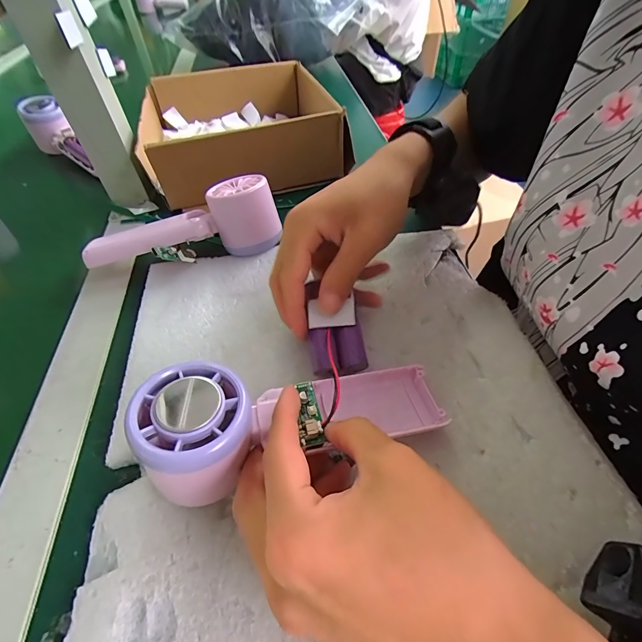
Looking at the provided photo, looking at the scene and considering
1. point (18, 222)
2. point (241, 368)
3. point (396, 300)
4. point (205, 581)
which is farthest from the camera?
point (18, 222)

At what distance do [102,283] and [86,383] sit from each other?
103 millimetres

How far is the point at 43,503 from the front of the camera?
202mm

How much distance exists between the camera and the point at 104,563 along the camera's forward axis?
176 millimetres

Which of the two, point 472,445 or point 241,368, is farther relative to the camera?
point 241,368

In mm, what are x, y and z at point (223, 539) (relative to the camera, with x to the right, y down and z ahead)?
(-50, 112, 180)

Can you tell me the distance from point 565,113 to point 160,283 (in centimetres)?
30.3

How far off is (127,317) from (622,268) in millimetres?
334

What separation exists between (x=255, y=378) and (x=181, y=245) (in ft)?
0.465

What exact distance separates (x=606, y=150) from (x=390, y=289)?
0.498 feet

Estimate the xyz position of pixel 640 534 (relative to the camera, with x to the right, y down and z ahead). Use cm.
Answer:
(15.7, 10.5, 17.3)

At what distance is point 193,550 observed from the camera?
0.580 feet

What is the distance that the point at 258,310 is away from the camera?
276mm

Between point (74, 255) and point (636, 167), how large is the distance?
597 mm

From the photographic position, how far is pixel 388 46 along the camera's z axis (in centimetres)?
111.8

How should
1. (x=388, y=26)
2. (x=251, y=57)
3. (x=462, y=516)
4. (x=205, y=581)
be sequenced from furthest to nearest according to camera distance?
(x=388, y=26)
(x=251, y=57)
(x=205, y=581)
(x=462, y=516)

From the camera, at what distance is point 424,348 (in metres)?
0.249

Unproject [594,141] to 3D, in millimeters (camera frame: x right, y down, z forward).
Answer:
(148, -97, 191)

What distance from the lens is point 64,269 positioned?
19.75 inches

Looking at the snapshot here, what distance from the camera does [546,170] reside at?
207 millimetres

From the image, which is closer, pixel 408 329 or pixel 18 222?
pixel 408 329

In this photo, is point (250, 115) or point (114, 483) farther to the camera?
point (250, 115)

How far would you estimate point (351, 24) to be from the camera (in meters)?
0.622
